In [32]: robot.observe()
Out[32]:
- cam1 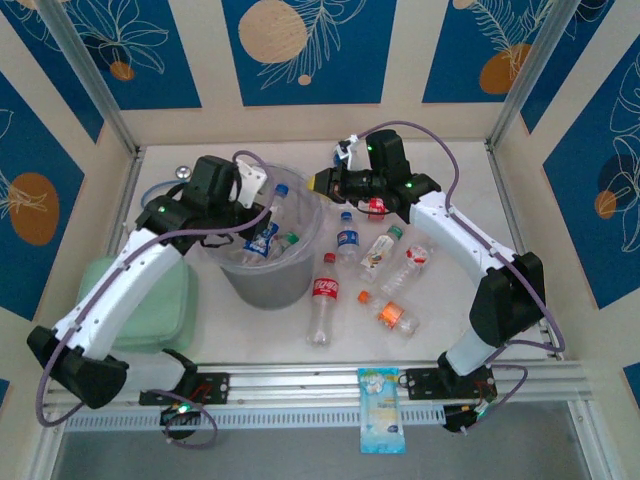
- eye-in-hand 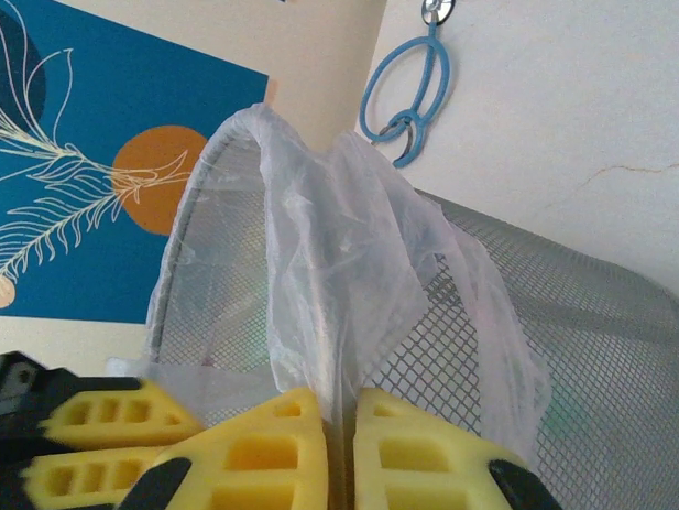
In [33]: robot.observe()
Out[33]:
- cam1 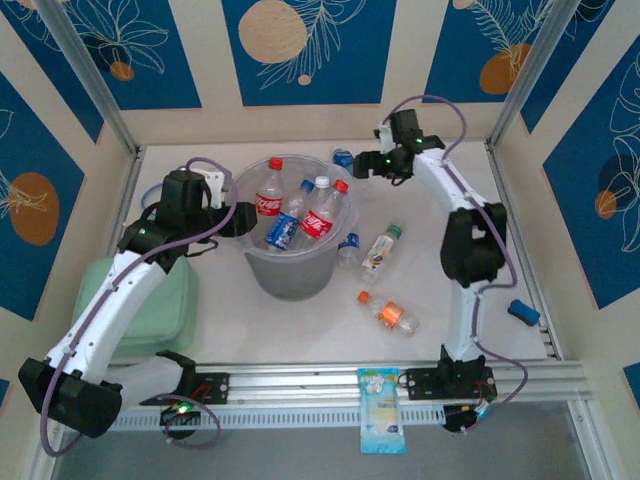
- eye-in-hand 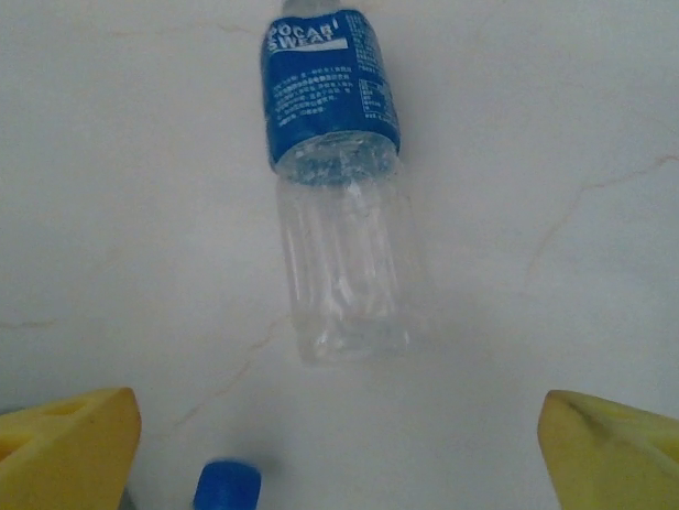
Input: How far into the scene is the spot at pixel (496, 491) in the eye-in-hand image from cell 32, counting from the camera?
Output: 57 millimeters
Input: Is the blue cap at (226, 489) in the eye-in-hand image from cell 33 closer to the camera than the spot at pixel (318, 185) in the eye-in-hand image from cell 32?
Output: no
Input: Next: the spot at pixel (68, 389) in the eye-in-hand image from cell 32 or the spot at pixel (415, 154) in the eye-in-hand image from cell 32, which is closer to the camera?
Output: the spot at pixel (68, 389) in the eye-in-hand image from cell 32
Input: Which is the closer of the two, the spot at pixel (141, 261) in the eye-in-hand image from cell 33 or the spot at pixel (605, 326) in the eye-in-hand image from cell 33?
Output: the spot at pixel (605, 326) in the eye-in-hand image from cell 33
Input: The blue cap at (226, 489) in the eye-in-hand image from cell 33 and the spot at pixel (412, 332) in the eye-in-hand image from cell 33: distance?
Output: 117 millimeters
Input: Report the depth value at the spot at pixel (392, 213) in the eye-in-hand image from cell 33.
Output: 236 millimeters
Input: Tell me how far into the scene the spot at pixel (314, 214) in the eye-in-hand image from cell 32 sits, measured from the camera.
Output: 99 millimeters
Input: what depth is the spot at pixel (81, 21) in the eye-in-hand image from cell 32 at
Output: 533 millimeters
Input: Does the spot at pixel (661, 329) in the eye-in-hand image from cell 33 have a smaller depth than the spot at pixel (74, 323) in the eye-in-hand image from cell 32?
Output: yes
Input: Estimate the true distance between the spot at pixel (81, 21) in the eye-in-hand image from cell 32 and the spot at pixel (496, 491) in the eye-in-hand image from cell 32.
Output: 671 millimeters
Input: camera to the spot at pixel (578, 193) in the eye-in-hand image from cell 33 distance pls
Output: 213 millimeters
